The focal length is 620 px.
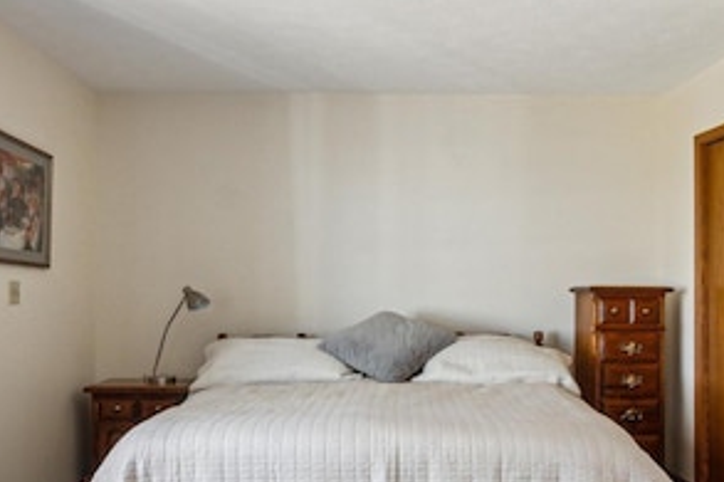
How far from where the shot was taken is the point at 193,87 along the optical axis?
3905 mm

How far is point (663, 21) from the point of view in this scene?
2780 mm

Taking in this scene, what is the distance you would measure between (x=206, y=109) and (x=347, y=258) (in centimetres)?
129

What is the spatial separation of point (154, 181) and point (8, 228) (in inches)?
44.4

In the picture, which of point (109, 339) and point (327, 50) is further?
point (109, 339)

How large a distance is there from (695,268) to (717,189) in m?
0.45

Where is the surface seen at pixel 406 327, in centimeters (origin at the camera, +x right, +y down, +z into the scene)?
(27, 51, 353)

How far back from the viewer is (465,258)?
391 centimetres

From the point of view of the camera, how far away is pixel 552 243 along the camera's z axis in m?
3.90

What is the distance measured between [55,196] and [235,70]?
3.94 feet

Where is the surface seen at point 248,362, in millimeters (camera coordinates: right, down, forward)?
(-610, 677, 3375)

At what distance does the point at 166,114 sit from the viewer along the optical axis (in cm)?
402

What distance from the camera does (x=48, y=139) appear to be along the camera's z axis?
3.39 meters

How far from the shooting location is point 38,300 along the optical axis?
10.6 ft

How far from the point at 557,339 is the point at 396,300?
3.47 ft

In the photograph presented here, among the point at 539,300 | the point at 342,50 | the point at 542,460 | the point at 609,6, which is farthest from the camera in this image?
the point at 539,300

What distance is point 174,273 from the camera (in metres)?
3.96

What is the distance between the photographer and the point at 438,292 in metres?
3.89

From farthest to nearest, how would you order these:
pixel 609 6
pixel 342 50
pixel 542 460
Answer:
pixel 342 50, pixel 609 6, pixel 542 460

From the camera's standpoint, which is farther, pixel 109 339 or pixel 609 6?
pixel 109 339

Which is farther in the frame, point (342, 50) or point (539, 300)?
point (539, 300)

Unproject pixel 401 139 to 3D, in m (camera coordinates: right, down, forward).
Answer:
(0.27, -0.63, 3.97)

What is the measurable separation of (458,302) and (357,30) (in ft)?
5.82
